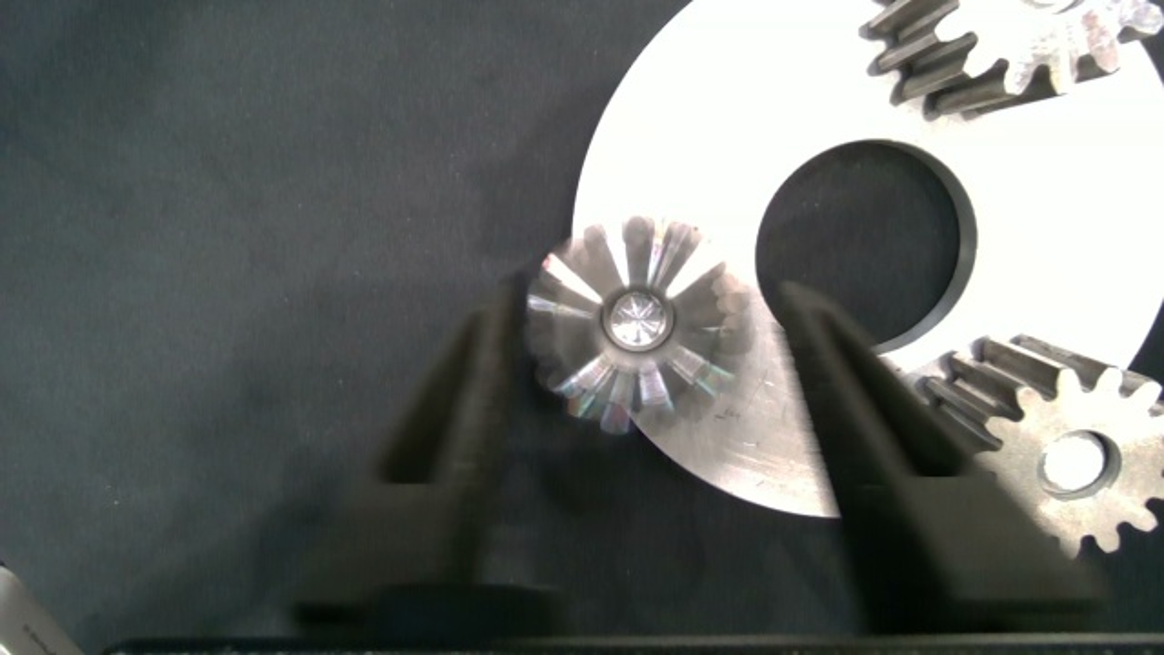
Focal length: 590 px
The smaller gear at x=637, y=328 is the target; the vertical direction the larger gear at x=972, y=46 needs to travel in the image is down.
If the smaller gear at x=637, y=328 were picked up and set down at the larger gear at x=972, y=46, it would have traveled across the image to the right.
